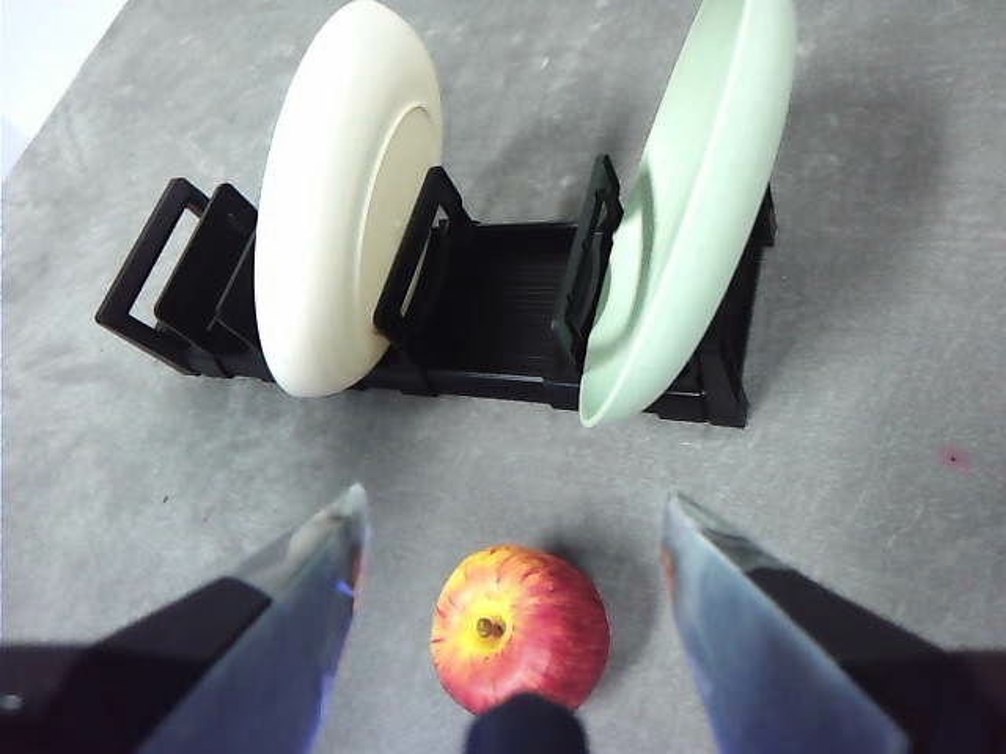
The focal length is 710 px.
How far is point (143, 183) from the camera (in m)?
0.670
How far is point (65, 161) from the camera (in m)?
0.757
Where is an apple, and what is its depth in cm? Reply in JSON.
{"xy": [521, 627], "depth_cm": 27.1}
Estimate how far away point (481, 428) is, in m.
0.397
